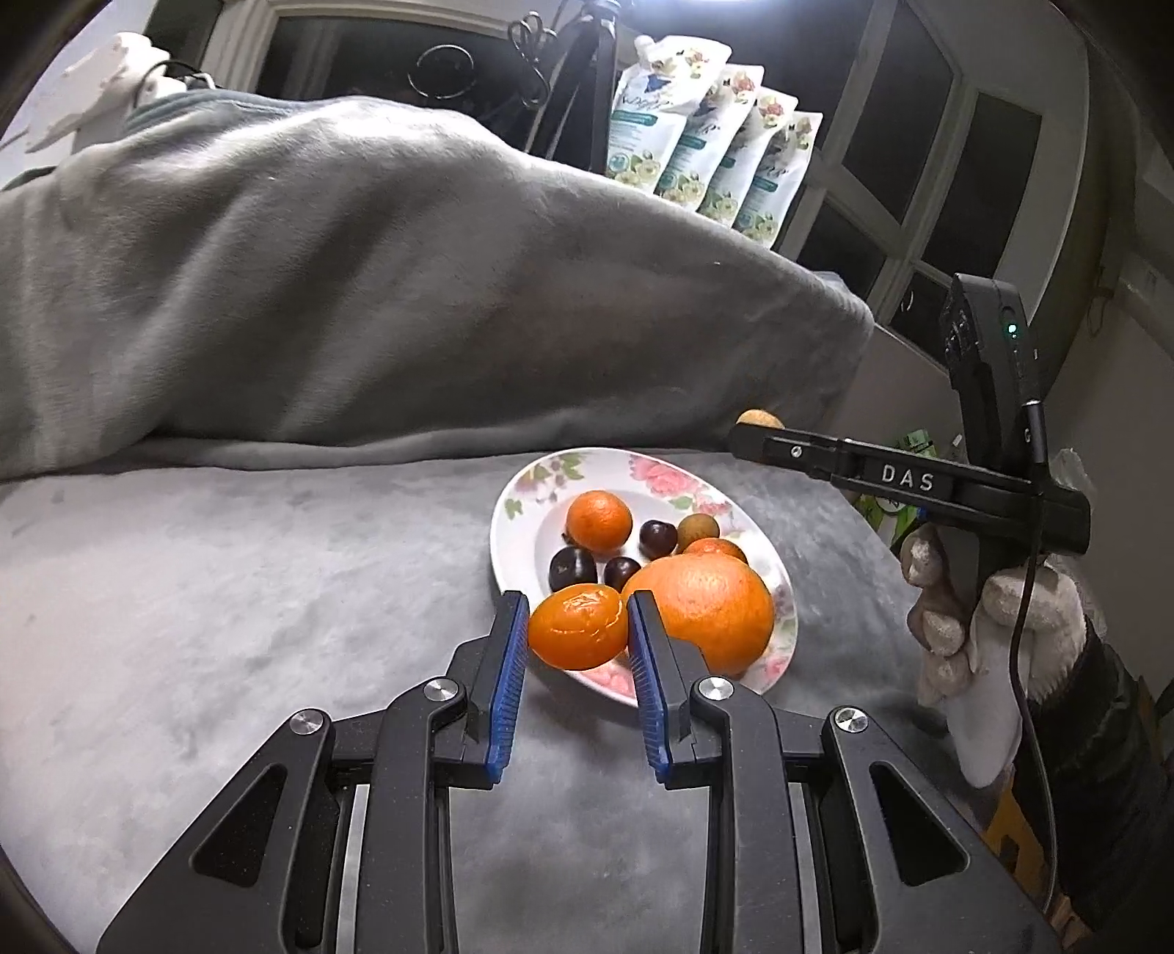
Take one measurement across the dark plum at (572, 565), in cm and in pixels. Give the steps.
True span ≈ 2.3 cm
Edge pixels: (549, 571), (594, 561)
Span in pixels = √((594 - 549)² + (571 - 561)²) = 46 px
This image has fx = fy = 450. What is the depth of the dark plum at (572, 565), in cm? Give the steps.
Depth = focal length · true span / span in pixels = 450 · 2.3 / 46 = 22.5 cm
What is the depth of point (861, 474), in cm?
14.8
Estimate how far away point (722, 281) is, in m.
0.296
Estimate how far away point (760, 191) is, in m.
0.442
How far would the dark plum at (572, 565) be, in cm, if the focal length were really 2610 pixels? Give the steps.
Depth = focal length · true span / span in pixels = 2610 · 2.3 / 46 = 130.5 cm
